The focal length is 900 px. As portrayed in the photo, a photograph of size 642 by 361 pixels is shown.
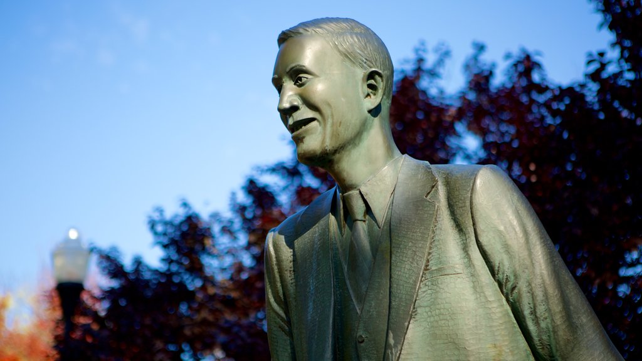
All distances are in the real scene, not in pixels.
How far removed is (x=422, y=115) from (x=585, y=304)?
10.3 m

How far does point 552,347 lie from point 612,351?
8.8 inches

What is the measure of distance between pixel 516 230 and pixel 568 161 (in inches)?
289

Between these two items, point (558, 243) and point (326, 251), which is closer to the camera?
point (326, 251)

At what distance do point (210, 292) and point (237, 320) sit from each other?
1.66 metres

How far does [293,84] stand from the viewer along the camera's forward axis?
11.4 ft

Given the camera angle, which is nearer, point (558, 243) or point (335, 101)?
point (335, 101)

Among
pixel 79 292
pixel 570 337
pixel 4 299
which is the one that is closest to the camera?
pixel 570 337

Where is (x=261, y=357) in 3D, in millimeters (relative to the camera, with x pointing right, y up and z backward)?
(-797, -2384, -12047)

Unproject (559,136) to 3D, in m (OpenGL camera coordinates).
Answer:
(2.77, 0.51, -10.38)

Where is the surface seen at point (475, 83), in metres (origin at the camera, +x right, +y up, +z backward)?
(2.33, 1.47, -13.47)

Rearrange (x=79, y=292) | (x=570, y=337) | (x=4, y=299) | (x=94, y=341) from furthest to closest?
1. (x=4, y=299)
2. (x=94, y=341)
3. (x=79, y=292)
4. (x=570, y=337)

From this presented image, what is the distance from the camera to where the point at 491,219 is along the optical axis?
317 centimetres

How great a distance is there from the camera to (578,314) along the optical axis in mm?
3098

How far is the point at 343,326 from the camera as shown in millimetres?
3316

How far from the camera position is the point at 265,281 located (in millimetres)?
3842

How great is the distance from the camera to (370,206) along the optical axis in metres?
3.39

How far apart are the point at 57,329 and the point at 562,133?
37.0ft

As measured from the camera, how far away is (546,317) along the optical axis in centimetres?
307

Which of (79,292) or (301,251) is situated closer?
(301,251)

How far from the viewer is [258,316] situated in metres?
13.5

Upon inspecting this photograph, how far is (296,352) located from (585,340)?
1107 millimetres

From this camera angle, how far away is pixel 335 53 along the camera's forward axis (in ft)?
11.3
